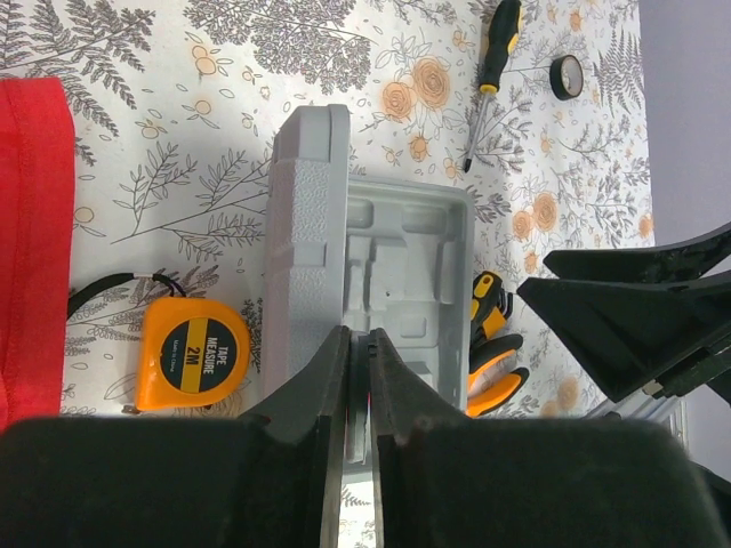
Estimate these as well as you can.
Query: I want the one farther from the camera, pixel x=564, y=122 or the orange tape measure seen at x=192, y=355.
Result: I think pixel x=564, y=122.
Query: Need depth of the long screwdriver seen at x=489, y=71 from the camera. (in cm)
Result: It's about 37.4 cm away.
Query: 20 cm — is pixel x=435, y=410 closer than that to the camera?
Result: Yes.
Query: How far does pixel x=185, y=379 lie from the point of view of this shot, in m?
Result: 0.235 m.
